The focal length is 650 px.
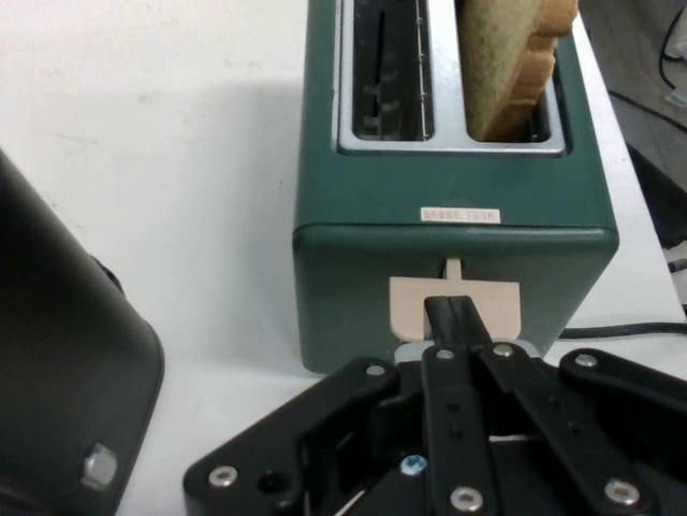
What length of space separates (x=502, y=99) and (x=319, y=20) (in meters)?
0.095

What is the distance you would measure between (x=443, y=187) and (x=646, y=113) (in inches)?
46.93

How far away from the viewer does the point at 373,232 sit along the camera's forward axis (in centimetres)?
24.6

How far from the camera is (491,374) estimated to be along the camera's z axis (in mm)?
142

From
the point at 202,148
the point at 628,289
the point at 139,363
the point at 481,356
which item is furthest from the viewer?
the point at 202,148

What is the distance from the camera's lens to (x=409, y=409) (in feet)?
0.469

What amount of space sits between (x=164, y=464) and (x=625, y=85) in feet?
4.124

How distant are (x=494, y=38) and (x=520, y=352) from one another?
19.9cm

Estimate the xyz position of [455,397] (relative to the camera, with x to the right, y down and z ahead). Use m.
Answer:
(0.021, 0.027, 0.124)

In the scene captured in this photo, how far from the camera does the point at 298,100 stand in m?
0.493

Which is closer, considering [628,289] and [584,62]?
[628,289]

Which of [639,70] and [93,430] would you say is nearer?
[93,430]

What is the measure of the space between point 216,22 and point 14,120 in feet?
0.575

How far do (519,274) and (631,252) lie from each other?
20.4cm

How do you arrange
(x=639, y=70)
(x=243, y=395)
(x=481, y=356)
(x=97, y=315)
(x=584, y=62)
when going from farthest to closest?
(x=639, y=70) → (x=584, y=62) → (x=243, y=395) → (x=97, y=315) → (x=481, y=356)

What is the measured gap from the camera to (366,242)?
9.68 inches

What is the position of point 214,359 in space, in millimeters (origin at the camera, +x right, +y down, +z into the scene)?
(-77, 61, 384)

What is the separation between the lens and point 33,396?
0.828 feet

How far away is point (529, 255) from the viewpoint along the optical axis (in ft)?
0.822

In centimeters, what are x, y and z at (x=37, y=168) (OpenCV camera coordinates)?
(-21.4, -6.2, 45.7)

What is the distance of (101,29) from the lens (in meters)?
0.530

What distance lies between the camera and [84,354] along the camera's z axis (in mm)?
285

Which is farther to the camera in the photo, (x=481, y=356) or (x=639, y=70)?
(x=639, y=70)
